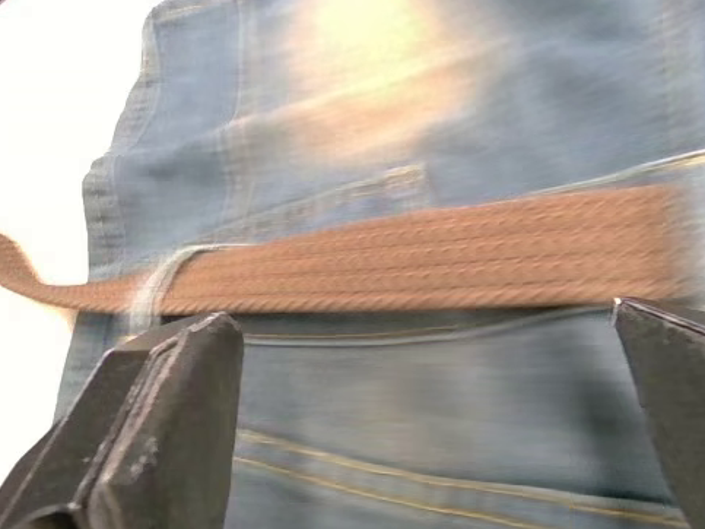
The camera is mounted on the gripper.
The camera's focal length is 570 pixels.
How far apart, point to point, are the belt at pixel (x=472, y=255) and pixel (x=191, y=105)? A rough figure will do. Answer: Around 20 cm.
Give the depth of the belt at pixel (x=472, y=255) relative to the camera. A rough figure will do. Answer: Around 13 cm.
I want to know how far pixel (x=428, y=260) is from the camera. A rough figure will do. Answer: Around 13 cm.
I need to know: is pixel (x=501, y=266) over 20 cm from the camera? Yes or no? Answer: No.
